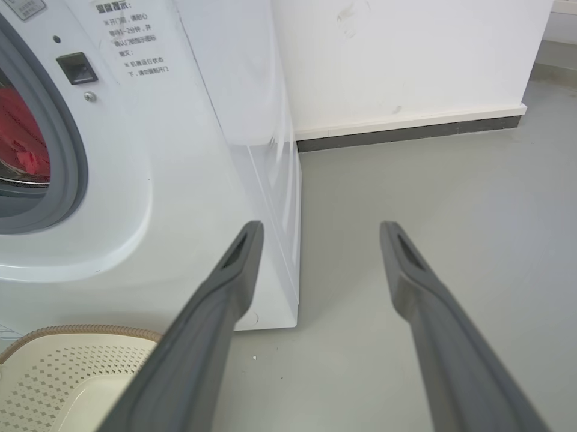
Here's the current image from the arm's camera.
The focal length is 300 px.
<question>The surface at <51, 221> is less than 20 cm from camera, true?
[A] No
[B] Yes</question>
<answer>A</answer>
<question>The surface at <242, 165> is less than 20 cm from camera, true?
[A] No
[B] Yes</question>
<answer>A</answer>
<question>The surface at <565, 143> is less than 40 cm from camera, true?
[A] Yes
[B] No</question>
<answer>B</answer>
<question>The surface at <288, 365> is less than 70 cm from camera, true?
[A] Yes
[B] No</question>
<answer>A</answer>
<question>The surface at <169, 95> is less than 9.9 cm from camera, true?
[A] Yes
[B] No</question>
<answer>B</answer>
<question>The surface at <345, 129> is less than 200 cm from camera, true?
[A] Yes
[B] No</question>
<answer>A</answer>
